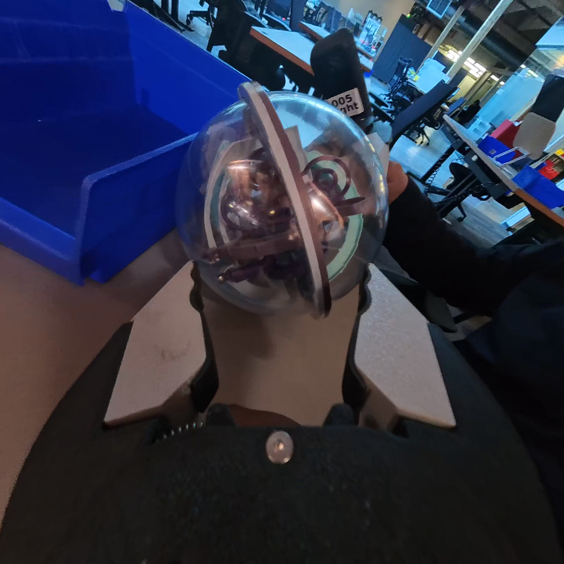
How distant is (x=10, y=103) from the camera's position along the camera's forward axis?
22.5 cm

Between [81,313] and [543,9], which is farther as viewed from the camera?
[543,9]

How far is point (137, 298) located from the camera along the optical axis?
188mm

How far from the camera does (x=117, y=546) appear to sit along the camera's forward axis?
3.8 cm

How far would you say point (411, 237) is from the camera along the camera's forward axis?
0.376m

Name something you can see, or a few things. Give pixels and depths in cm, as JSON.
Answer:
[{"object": "maze ball", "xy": [280, 198], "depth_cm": 11.0}, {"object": "tan table", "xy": [39, 335], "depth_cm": 15.0}, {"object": "big blue bin", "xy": [91, 152], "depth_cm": 25.6}]

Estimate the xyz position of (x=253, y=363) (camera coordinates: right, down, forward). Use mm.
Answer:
(-24, 68, 196)

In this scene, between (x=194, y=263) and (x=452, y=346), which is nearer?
(x=452, y=346)

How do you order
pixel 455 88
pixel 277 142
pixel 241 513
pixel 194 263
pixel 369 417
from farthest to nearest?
pixel 455 88, pixel 194 263, pixel 277 142, pixel 369 417, pixel 241 513

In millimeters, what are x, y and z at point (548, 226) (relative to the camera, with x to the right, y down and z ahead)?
(1825, -379, 1618)

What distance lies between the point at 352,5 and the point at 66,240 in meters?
7.595

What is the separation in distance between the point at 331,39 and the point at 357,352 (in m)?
0.303

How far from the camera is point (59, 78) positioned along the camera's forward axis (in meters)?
0.250

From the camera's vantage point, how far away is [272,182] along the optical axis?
0.361 feet

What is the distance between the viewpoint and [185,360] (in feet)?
0.239

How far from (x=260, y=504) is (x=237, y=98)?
38.7 centimetres

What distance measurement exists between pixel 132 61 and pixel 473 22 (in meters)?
8.050

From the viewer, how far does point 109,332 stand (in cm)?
16.7
